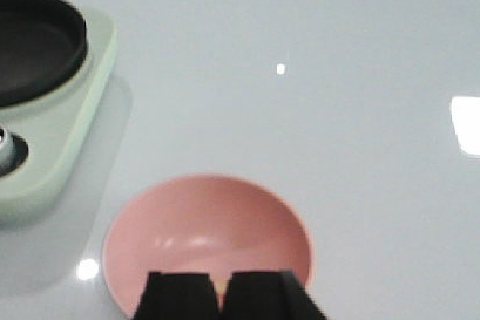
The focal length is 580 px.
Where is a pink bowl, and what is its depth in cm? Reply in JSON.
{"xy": [215, 225], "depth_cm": 42.2}
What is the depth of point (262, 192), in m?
0.404
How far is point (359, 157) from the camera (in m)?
0.512
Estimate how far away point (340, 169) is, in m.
0.502
